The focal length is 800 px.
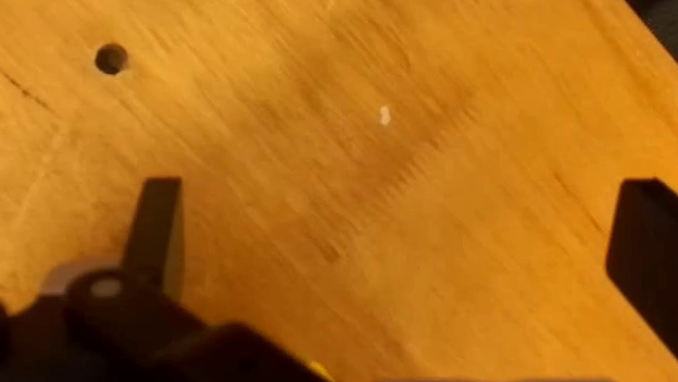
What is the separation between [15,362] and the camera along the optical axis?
0.104 meters

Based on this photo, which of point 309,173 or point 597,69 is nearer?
point 309,173

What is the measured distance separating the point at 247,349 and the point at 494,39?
0.206m

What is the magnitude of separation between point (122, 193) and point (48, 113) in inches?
1.25

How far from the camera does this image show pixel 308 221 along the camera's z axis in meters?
0.248

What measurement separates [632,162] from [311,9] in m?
0.124

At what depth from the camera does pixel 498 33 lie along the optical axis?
27.7 cm

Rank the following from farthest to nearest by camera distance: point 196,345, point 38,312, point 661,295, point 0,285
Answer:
1. point 0,285
2. point 661,295
3. point 38,312
4. point 196,345

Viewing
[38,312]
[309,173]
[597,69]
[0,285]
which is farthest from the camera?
[597,69]

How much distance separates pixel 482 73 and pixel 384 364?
0.101 m

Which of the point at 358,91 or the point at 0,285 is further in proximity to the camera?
the point at 358,91

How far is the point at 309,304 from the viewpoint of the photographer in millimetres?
246

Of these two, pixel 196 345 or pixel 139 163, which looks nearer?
pixel 196 345

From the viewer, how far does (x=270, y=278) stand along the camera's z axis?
0.242 meters

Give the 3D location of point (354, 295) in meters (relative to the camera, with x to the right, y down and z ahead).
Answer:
(0.004, 0.032, 0.250)

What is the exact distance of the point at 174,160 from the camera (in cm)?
23.7

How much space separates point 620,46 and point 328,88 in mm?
111

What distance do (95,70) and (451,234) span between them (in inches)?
4.87

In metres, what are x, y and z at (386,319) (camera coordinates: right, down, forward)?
(0.014, 0.040, 0.253)

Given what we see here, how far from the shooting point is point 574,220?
0.278 metres

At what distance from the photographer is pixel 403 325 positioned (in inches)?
10.02

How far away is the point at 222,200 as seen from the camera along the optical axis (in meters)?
0.240

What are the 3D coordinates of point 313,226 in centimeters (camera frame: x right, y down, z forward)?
(-0.8, 1.1, 24.8)
